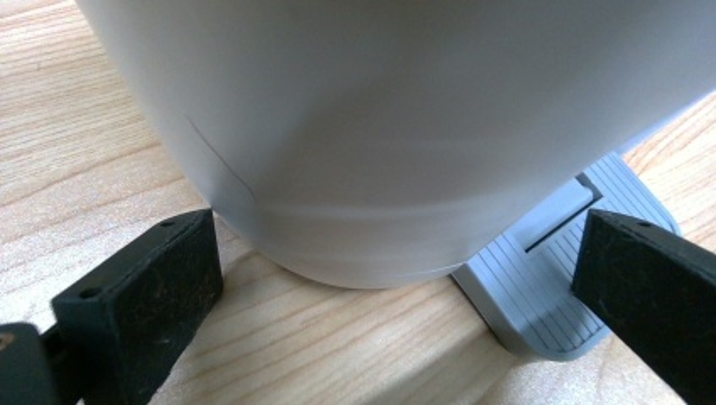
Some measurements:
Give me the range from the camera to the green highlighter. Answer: not found
Locate the ribbed pedal and estimate the distance from the camera (cm). Answer: x=542, y=287, 8.3 centimetres
Which is farther out, the spot at pixel x=507, y=338 or the spot at pixel x=644, y=270? Answer: the spot at pixel x=507, y=338
Any idea how far the spot at pixel x=412, y=360 is from the spot at pixel x=32, y=103? Answer: 13.6 centimetres
